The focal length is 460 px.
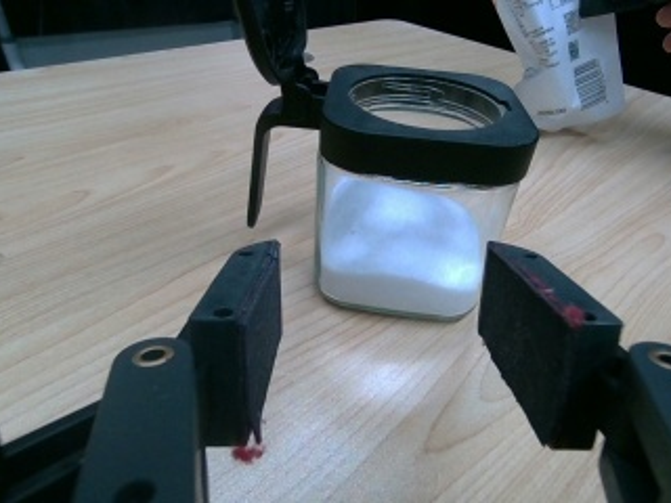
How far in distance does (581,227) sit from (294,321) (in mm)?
175

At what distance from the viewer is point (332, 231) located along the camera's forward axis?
17.6 centimetres

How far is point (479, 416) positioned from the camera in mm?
158

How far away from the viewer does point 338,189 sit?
160mm

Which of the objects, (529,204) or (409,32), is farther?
(409,32)

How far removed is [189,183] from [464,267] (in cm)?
17.1

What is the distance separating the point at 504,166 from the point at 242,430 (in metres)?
0.112

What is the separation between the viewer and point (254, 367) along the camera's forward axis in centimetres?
7.9

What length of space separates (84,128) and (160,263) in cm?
16.6

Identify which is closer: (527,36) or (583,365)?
(583,365)

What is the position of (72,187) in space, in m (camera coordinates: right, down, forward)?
(-0.148, -0.036, 0.256)

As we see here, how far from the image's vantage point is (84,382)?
15.9 centimetres

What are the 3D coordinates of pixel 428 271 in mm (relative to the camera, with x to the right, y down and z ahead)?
(36, 8, 176)

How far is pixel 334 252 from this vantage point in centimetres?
18.0

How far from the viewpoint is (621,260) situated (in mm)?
233

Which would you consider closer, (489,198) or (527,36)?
(489,198)

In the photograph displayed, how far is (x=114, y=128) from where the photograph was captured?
31.8 centimetres

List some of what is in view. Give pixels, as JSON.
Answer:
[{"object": "glass jar", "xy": [412, 223]}]
